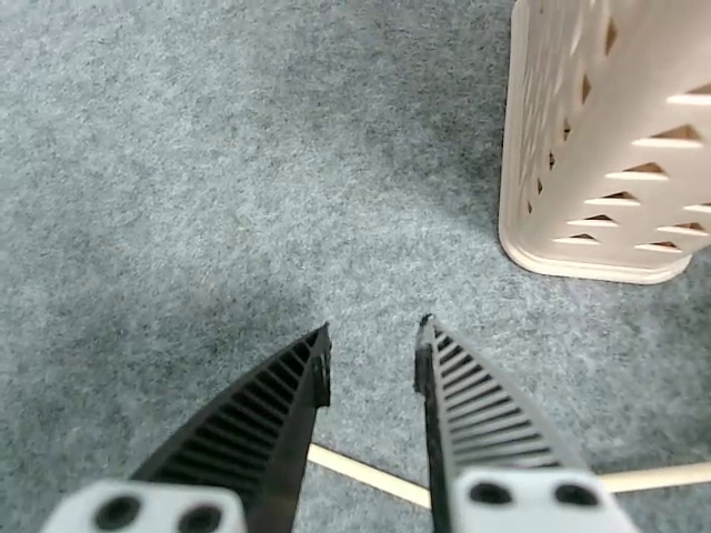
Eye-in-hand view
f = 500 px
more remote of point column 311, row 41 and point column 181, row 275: point column 311, row 41
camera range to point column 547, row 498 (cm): 7.4
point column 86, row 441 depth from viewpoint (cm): 19.3
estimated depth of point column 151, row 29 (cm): 25.5
